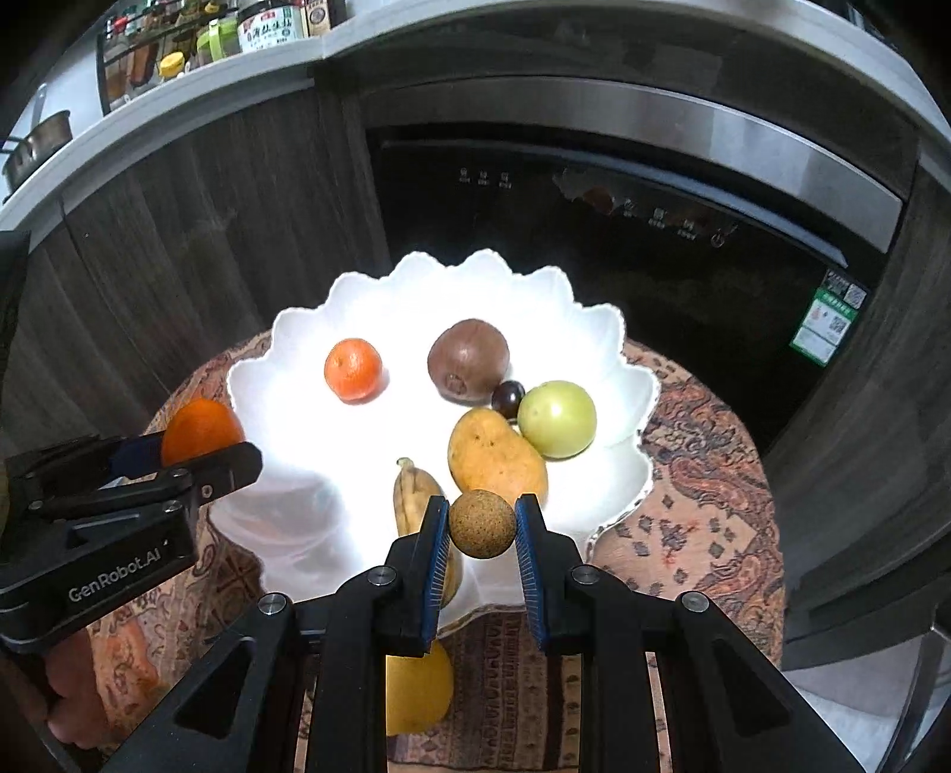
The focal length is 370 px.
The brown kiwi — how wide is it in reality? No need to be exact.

Probably around 2 in.

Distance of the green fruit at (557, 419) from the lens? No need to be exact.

Approximately 8 in.

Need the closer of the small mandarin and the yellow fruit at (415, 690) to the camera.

The yellow fruit is nearer the lens.

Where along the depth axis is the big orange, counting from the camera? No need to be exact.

Maybe 5 in.

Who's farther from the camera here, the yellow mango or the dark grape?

Looks like the dark grape.

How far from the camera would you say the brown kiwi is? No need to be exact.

9 in or so.

